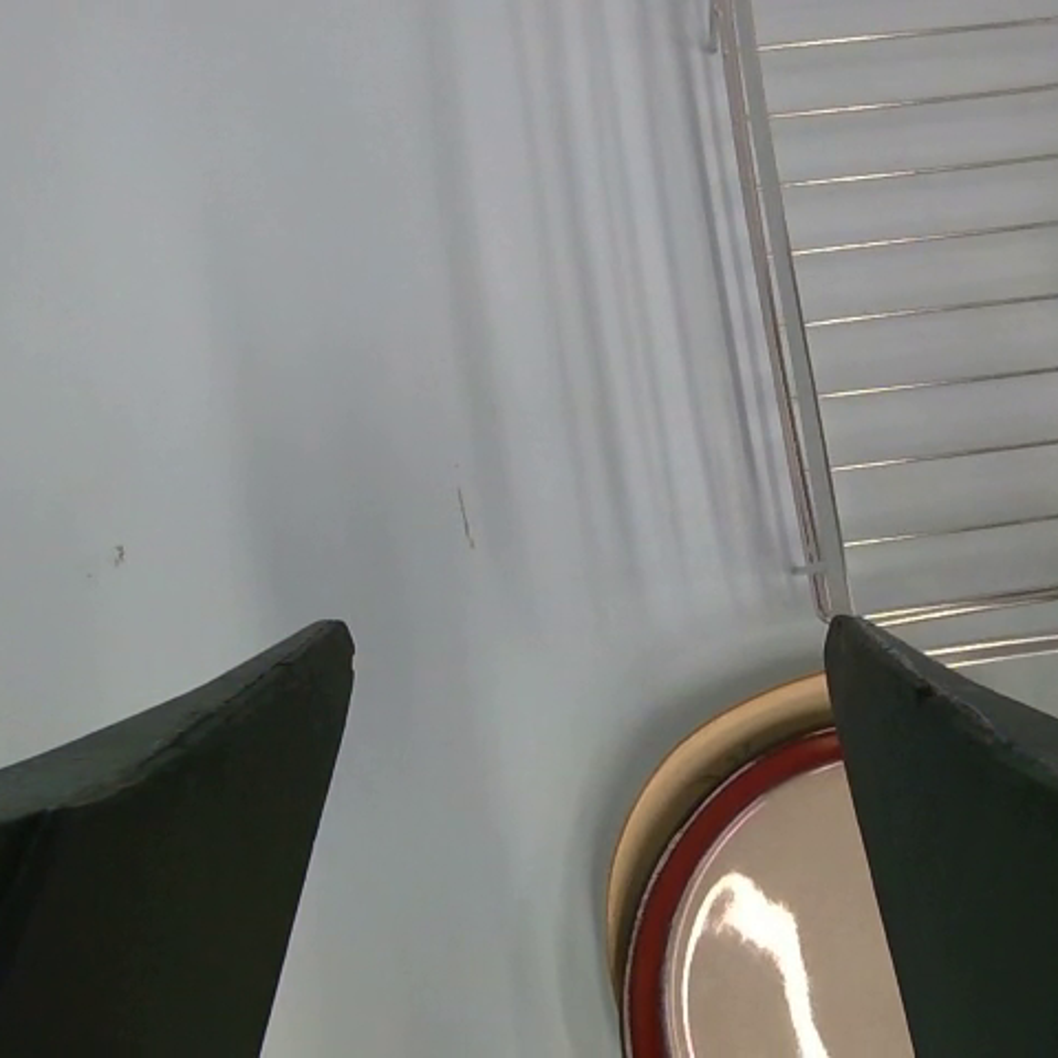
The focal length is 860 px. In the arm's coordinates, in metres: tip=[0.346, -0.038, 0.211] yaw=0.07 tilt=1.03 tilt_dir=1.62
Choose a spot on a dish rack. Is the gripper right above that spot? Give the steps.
Dish rack: pixel (1021, 203)
Going straight down, the gripper lands at: (574, 652)
Gap right in the picture ~ 0.197 m
Gap up in the picture ~ 0.194 m
Picture right, in the arm's axes = (cos(yaw), sin(yaw)) = (cos(0.07), sin(0.07)) = (0.998, 0.070)
Picture up, in the arm's axes = (-sin(yaw), cos(yaw)) = (-0.070, 0.998)
Move = gap right * picture right + gap up * picture up = 0.197 * (0.998, 0.070) + 0.194 * (-0.070, 0.998) = (0.183, 0.207) m
Target = tip + move = (0.346, -0.038) + (0.183, 0.207) = (0.529, 0.169) m
Length of the move = sqrt(0.183**2 + 0.207**2) = 0.276 m
Lined up (within 0.02 m)? 0.276 >= 0.02, so no
